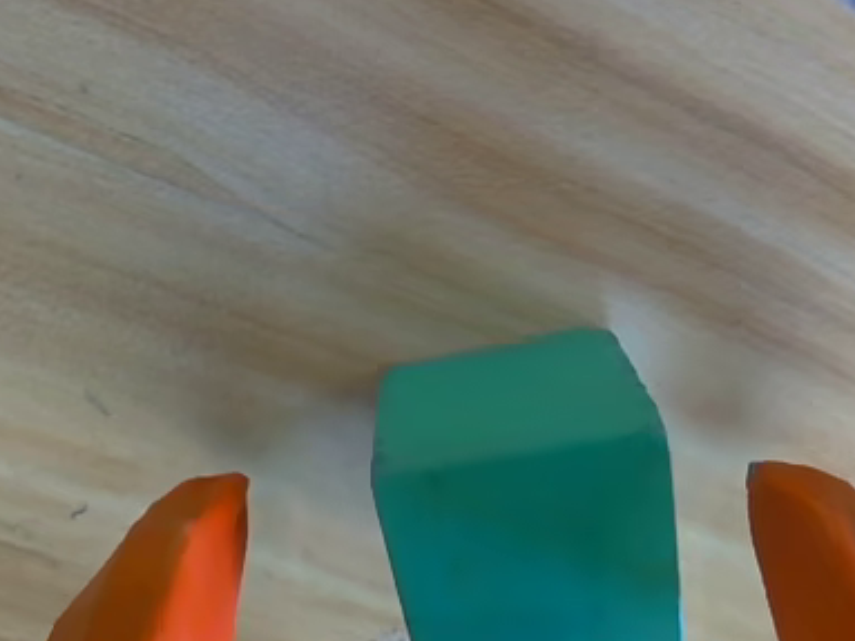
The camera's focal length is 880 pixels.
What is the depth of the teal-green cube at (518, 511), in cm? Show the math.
True span: about 4.0 cm
Opposite edges: (385, 534), (671, 485)
Apparent span = sqrt((671 - 385)^2 + (534 - 485)^2) = 290 px
Distance from the camera = focal length * true span / apparent span = 880 * 4.0 / 290 = 12.1 cm
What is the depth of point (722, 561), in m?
0.175
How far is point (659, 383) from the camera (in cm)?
15.7
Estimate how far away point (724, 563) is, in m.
0.175
